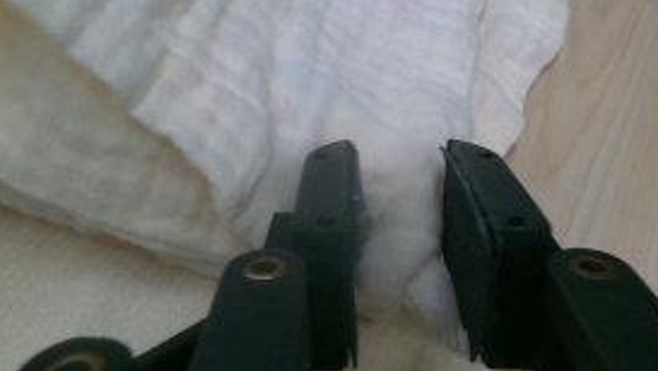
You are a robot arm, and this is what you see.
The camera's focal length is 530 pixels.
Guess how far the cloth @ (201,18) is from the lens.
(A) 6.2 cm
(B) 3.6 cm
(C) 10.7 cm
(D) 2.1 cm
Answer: C
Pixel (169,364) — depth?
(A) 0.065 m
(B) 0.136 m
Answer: A
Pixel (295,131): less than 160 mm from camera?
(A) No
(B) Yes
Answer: B
